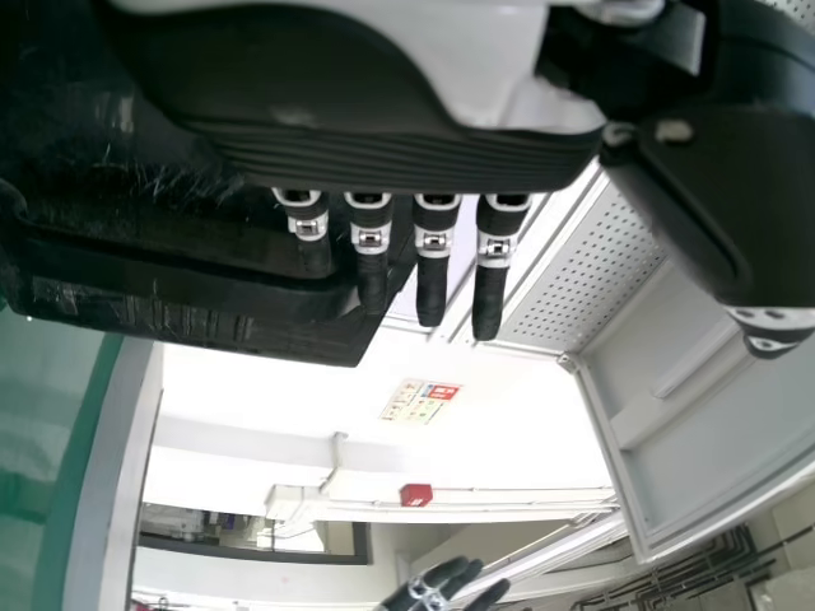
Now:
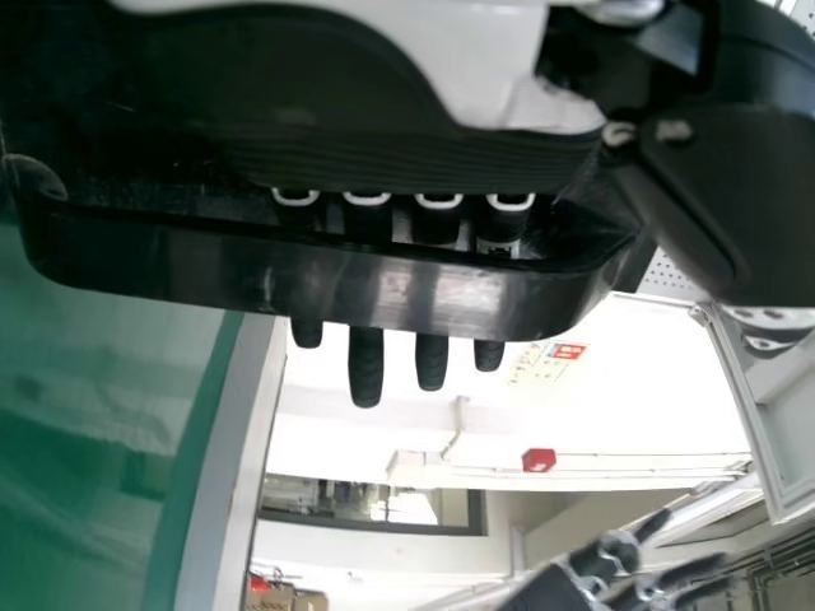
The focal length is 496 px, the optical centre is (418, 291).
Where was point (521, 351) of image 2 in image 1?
[396, 391]
